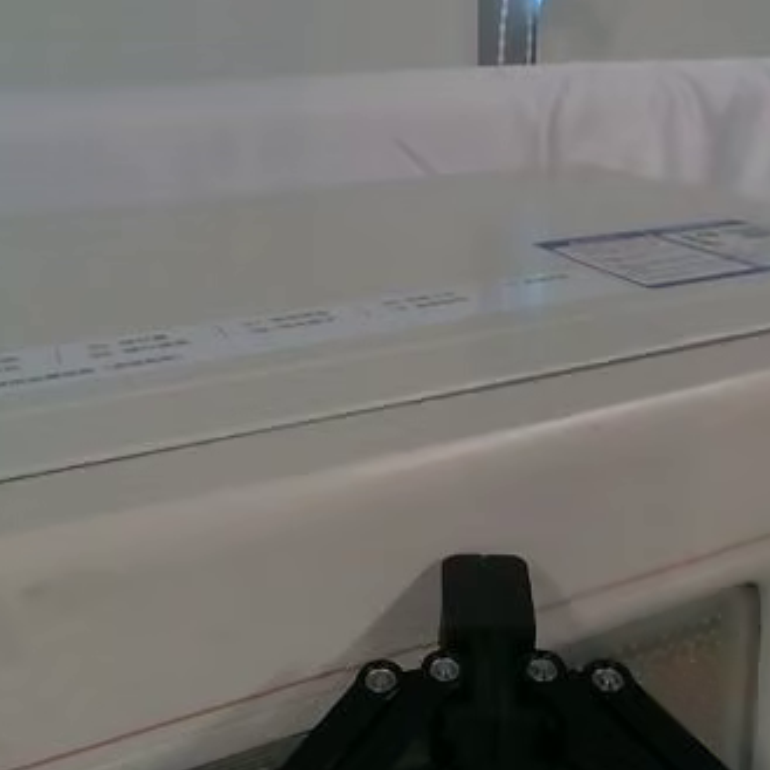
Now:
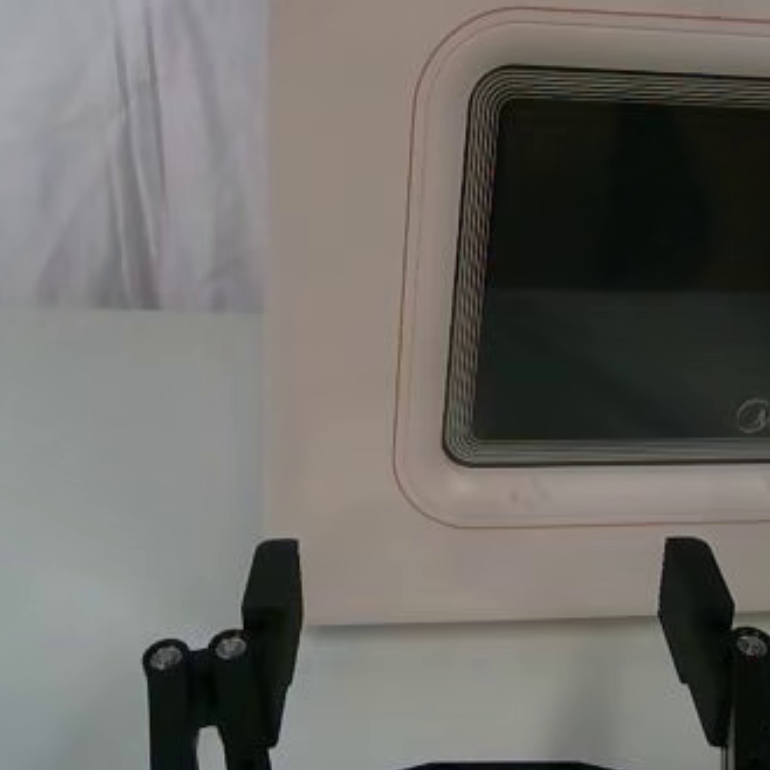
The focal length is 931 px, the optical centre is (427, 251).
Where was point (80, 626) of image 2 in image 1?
out of view
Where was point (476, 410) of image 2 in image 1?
out of view
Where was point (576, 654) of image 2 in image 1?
out of view
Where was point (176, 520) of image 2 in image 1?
out of view
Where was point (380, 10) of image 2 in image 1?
out of view
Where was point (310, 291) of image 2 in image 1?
out of view
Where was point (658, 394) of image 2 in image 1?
out of view
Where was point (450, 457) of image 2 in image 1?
out of view
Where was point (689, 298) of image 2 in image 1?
out of view
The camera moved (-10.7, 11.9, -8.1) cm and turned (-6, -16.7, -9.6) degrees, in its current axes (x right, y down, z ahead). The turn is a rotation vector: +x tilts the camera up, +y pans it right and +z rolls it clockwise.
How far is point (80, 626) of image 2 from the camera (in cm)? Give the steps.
Match in image 1: out of view, so can't triangulate
Estimated depth ≈ 32.8 cm
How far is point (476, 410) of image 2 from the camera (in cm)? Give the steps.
Match in image 1: out of view, so can't triangulate
Estimated depth ≈ 28.7 cm
